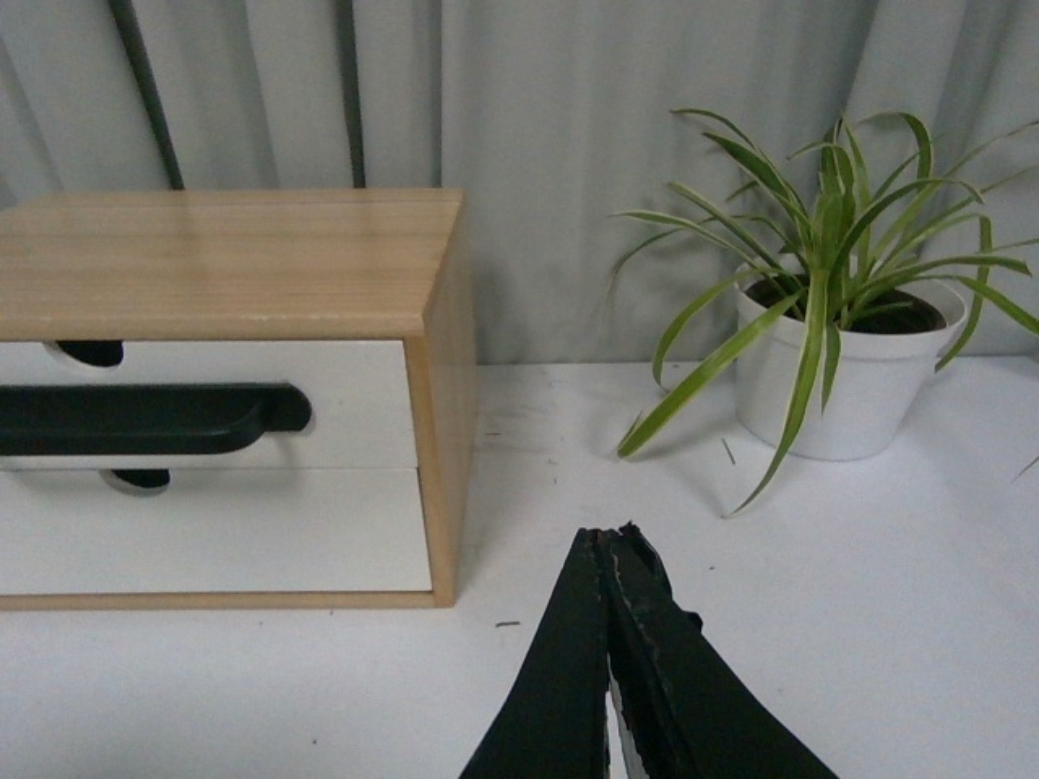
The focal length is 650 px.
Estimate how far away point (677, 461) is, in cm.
55.6
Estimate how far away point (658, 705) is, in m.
0.067
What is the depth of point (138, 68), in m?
0.528
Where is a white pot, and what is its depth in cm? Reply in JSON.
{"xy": [882, 372], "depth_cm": 49.1}
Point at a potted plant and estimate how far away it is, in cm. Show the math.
Pixel: (856, 296)
Edge pixels: (826, 137), (826, 458)
Span in pixels = 458 − 137 = 321 px
Real span ≈ 27.3 cm
Depth = focal length × real span / span in pixels = 650 × 27.3 / 321 = 55.3 cm
